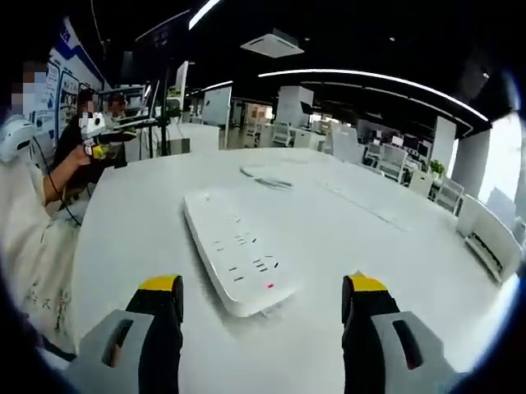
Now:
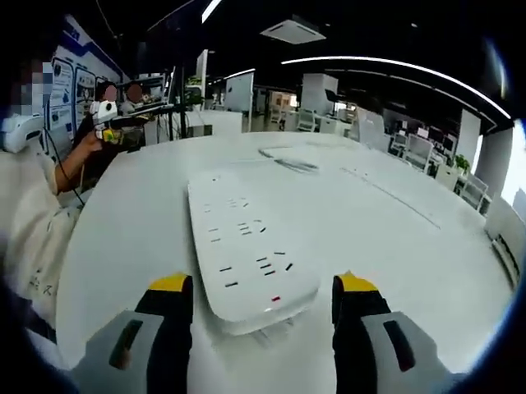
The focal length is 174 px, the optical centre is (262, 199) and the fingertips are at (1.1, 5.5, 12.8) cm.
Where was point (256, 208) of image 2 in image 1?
[246, 223]
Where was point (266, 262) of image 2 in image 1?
[260, 263]
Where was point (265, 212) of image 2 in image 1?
[254, 226]
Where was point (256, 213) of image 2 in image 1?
[246, 227]
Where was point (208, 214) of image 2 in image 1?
[210, 229]
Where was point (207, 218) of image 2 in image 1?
[210, 233]
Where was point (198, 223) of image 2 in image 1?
[203, 236]
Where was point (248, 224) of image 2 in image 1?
[242, 236]
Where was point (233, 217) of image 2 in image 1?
[230, 231]
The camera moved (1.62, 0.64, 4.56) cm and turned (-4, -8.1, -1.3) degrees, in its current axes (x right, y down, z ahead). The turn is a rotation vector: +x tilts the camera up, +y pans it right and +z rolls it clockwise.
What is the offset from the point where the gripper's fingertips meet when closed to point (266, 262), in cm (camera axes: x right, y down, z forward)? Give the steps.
Same point in image 1: (260, 263)
Lens distortion: small
With the camera's turn undone = (260, 263) rotated by (4, 8.1, 1.3) degrees = (283, 250)
Parallax in x = 283 - 266 = 17 px
Pixels from centre = 283 - 262 = 21 px
Depth = (focal length × move right - pixels from centre × move ahead) / parallax = (174 × 1.62 - 21 × 4.56) / 17 = (281.88 - 95.76) / 17 = 186.12 / 17 = 10.9 cm
Right of the camera ≈ 0.2 cm
Down from the camera ≈ 4.2 cm
Offset = (right, down, depth) - fingertips = (0.2, 4.2, 10.9) - (1.1, 5.5, 12.8) = (-0.9, -1.3, -1.9) cm
Between the fingers? maybe
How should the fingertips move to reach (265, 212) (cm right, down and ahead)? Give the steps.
Same point in image 1: (254, 226)
Lens distortion: small
With the camera's turn undone = (254, 226) rotated by (4, 8.1, 1.3) degrees = (278, 214)
Parallax in x = 278 - 265 = 13 px
Pixels from centre = 278 - 262 = 16 px
Depth = (focal length × move right - pixels from centre × move ahead) / parallax = (174 × 1.62 - 16 × 4.56) / 13 = (281.88 - 72.96) / 13 = 208.92 / 13 = 16.1 cm
Right of the camera = (x - centre x) × depth / focal length = (265 - 262) × 16.1 / 174 = 0.3 cm
Down from the camera = (y - centre y) × depth / focal length = (212 - 199) × 16.1 / 174 = 1.2 cm
Offset = (right, down, depth) - fingertips = (0.3, 1.2, 16.1) - (1.1, 5.5, 12.8) = (-0.8, -4.3, 3.3) cm
Between the fingers? no
